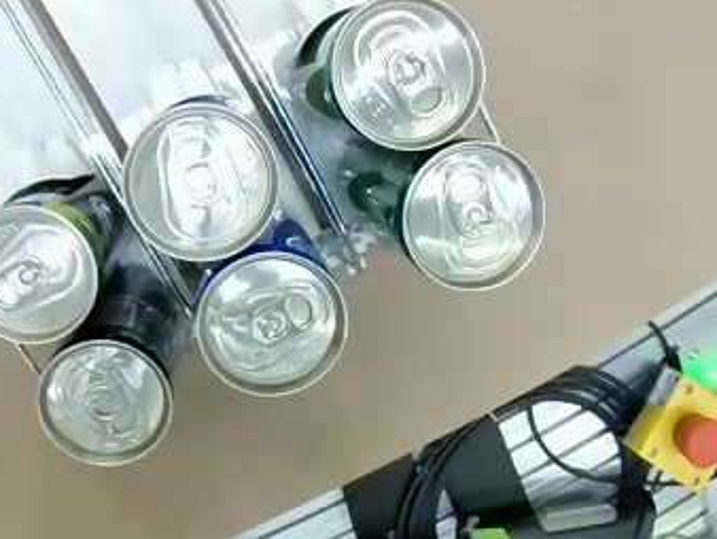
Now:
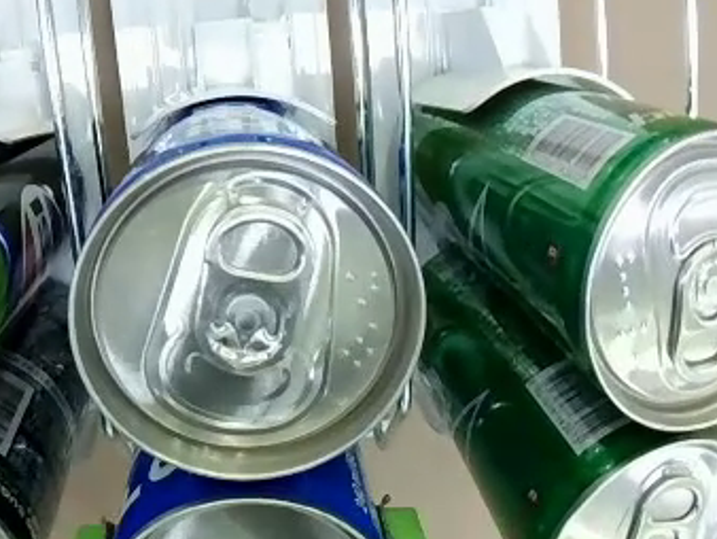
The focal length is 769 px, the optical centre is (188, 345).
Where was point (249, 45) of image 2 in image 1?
[179, 77]
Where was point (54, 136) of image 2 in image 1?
[95, 178]
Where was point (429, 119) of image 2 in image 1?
[299, 73]
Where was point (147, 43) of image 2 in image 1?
[126, 103]
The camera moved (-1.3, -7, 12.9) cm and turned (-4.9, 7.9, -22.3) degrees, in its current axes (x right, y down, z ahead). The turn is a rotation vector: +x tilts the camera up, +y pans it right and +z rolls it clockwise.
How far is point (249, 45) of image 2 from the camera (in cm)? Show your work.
In image 1: (179, 77)
Lens distortion: too large to triangulate
Depth ~ 21.9 cm
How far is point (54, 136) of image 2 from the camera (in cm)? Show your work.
In image 1: (95, 178)
Lens distortion: small
With the camera's turn undone = (95, 178) rotated by (4.9, -7.9, 22.3) degrees = (72, 60)
Shift in y = 60 - 136 = -76 px
Pixels from centre = 60 - 345 = -285 px
Depth = (focal length * move down - pixels from centre * move ahead) / shift = (769 * (-7) - (-285) * 12.9) / (-76) = (-5383 - (-3676.5)) / (-76) = -1706.5 / (-76) = 22.5 cm
